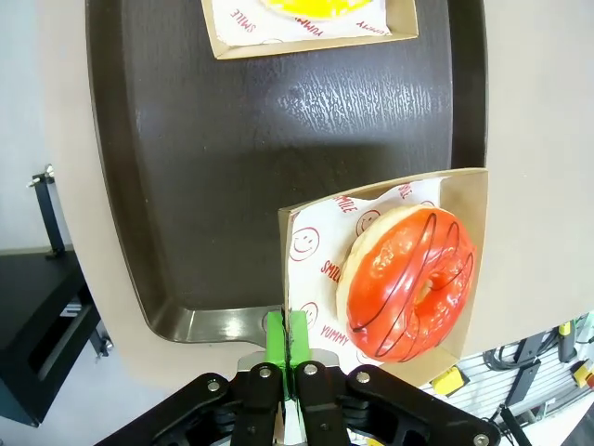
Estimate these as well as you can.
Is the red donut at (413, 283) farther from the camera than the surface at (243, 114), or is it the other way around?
surface at (243, 114)
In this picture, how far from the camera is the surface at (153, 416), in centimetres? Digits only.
7.6
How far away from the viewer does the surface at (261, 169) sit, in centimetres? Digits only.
24.8
